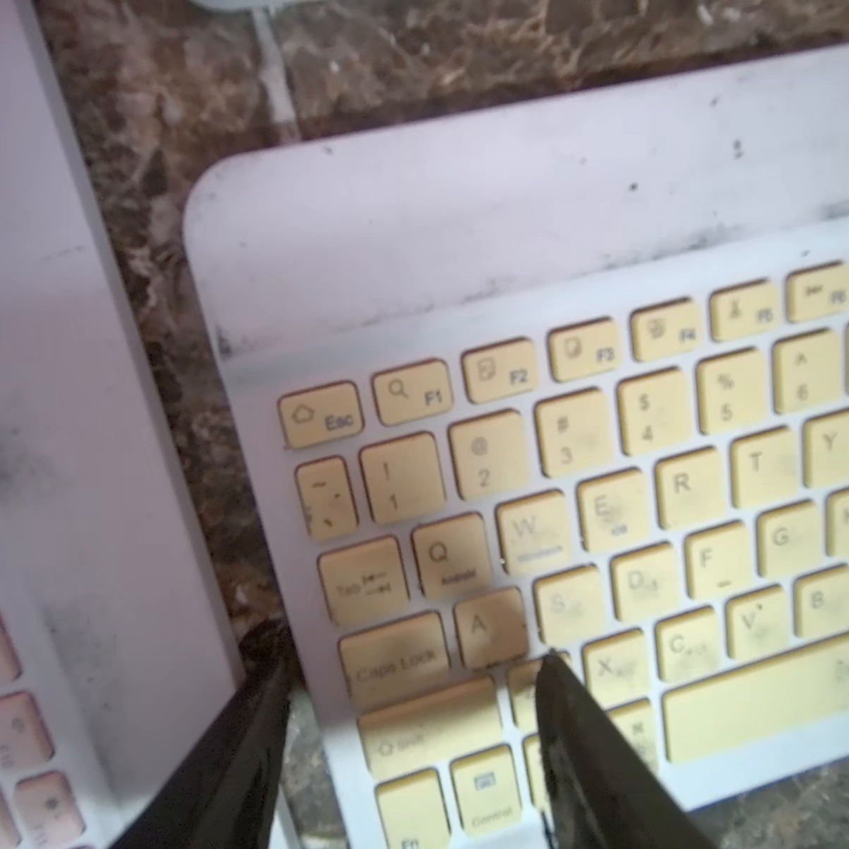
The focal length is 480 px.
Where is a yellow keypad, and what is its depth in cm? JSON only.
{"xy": [666, 328], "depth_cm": 9.4}
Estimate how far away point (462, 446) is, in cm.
9.3
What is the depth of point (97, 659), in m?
0.09
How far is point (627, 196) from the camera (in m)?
0.09
